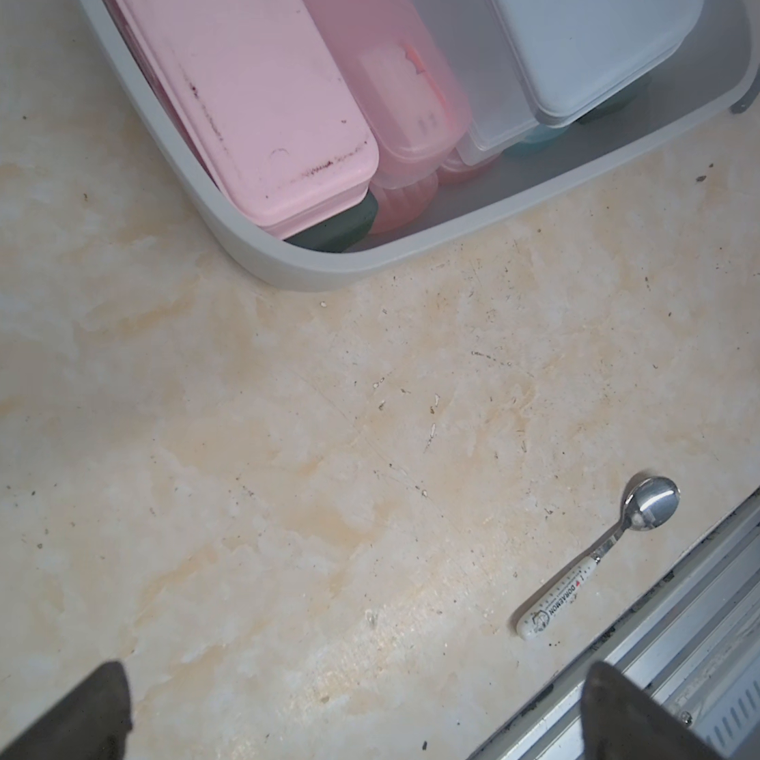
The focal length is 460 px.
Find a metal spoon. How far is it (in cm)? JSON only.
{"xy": [651, 503], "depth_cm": 36.2}
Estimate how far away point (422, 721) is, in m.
0.300
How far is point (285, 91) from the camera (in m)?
0.227
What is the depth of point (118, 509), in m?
0.266
